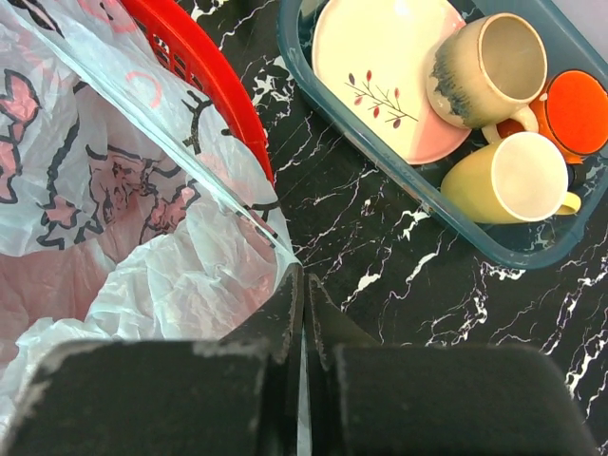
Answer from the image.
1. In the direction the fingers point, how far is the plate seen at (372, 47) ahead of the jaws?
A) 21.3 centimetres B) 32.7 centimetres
B
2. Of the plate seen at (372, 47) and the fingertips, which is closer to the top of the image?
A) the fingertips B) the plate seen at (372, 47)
B
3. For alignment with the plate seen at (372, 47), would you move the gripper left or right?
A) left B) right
B
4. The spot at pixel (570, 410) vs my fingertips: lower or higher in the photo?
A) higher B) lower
B
